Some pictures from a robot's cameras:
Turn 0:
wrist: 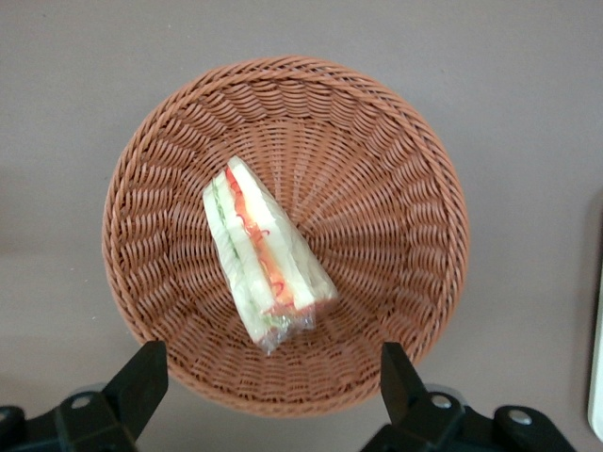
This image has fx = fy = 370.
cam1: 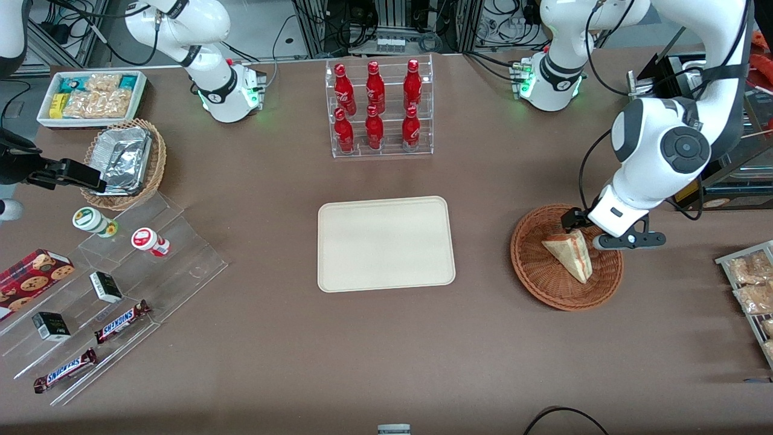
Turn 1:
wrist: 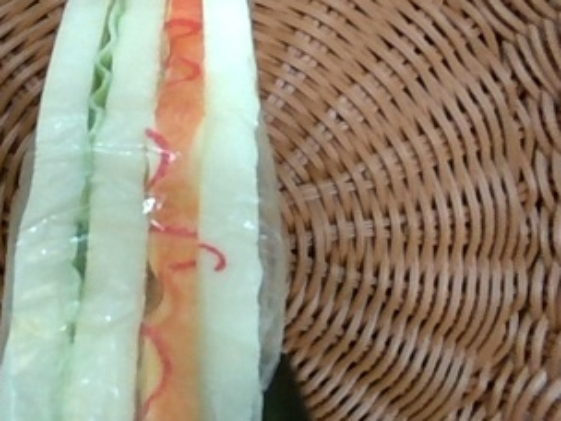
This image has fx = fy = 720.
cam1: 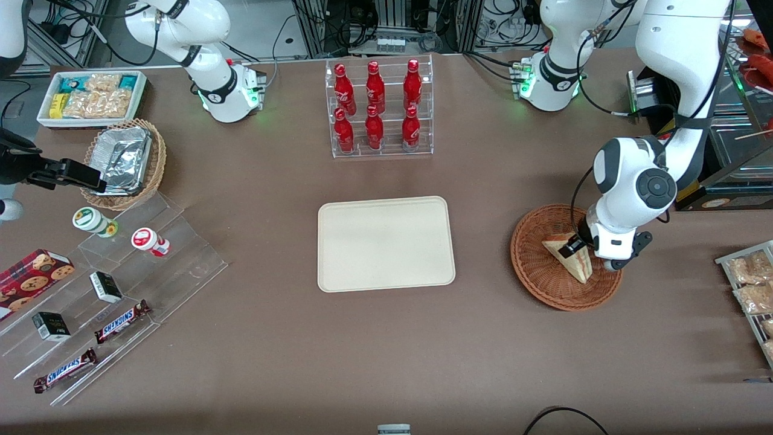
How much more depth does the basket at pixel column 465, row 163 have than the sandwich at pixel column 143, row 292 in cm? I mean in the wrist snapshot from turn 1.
The basket at pixel column 465, row 163 sits deeper in the scene than the sandwich at pixel column 143, row 292, by 9.0 cm.
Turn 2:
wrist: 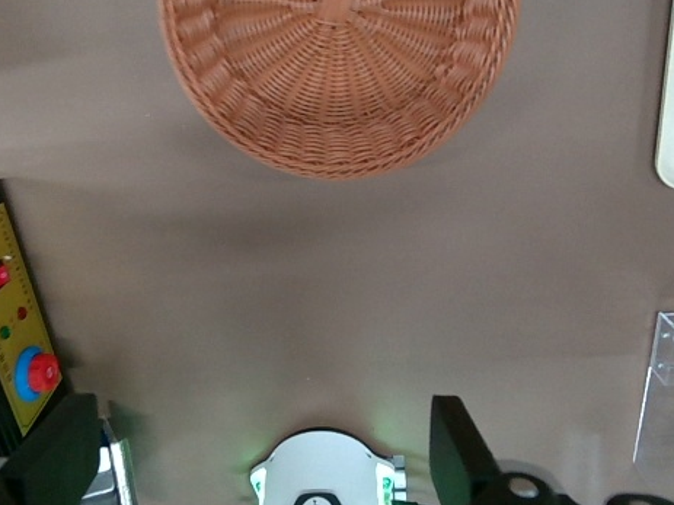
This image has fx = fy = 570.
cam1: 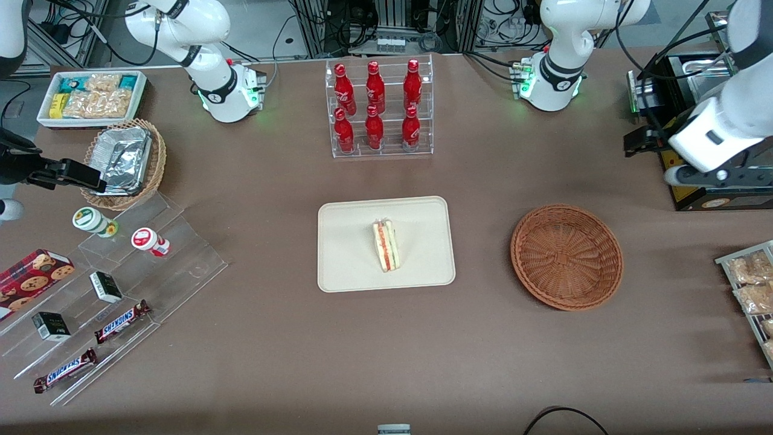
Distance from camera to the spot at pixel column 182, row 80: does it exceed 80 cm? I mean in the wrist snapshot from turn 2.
nope
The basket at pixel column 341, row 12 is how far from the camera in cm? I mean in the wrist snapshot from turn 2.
The camera sees the basket at pixel column 341, row 12 at a depth of 49.0 cm.
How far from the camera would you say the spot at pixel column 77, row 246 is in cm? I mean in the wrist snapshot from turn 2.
As far as I can tell, the spot at pixel column 77, row 246 is 61.0 cm from the camera.
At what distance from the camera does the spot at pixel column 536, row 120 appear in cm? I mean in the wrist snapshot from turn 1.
The camera sees the spot at pixel column 536, row 120 at a depth of 22.6 cm.
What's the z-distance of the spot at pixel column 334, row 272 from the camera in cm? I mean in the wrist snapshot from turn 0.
The photo places the spot at pixel column 334, row 272 at a depth of 33.4 cm.
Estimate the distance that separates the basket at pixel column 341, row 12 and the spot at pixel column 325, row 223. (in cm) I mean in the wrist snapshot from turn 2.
Measured in 3D, the distance from the basket at pixel column 341, row 12 to the spot at pixel column 325, row 223 is 21.2 cm.
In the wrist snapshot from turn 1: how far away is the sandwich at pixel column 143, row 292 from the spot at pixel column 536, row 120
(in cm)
A string stretched from the spot at pixel column 536, row 120 to the sandwich at pixel column 143, row 292 would measure 14.2 cm.
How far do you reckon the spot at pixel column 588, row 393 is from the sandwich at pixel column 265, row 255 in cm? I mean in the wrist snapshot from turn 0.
The sandwich at pixel column 265, row 255 lies at a distance from the spot at pixel column 588, row 393 of about 36.1 cm.
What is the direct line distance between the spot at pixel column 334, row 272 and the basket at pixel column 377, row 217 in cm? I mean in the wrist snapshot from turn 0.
A string stretched from the spot at pixel column 334, row 272 to the basket at pixel column 377, row 217 would measure 6.4 cm.
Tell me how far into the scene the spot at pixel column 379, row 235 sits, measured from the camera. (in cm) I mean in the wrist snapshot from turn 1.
The spot at pixel column 379, row 235 is at a depth of 22.9 cm.
